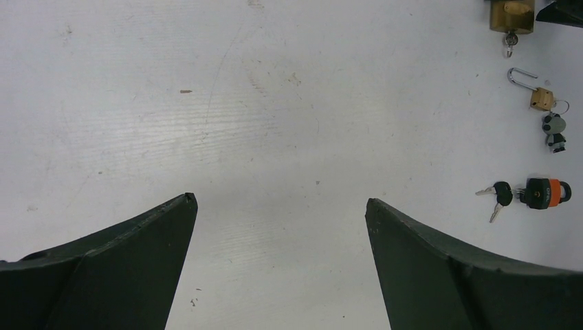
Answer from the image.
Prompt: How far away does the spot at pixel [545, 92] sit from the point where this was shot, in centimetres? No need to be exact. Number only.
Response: 44

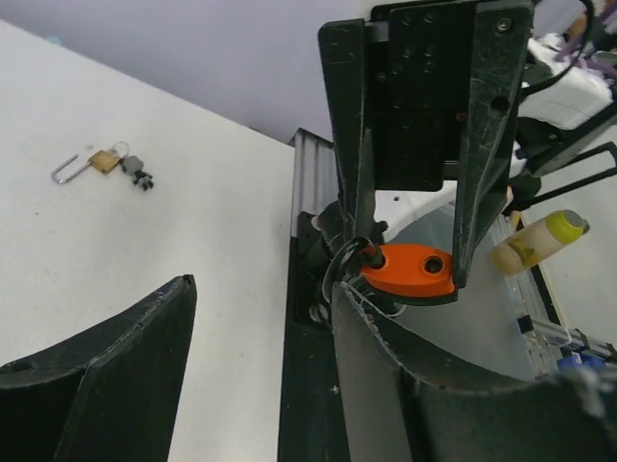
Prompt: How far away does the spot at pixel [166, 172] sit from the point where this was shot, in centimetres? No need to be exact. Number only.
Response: 63

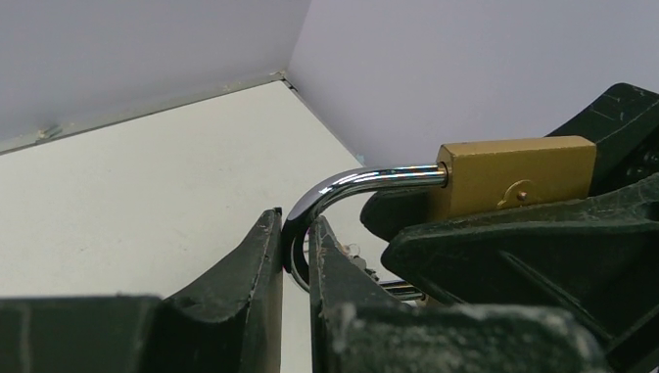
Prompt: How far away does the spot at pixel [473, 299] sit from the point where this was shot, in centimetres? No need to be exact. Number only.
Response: 13

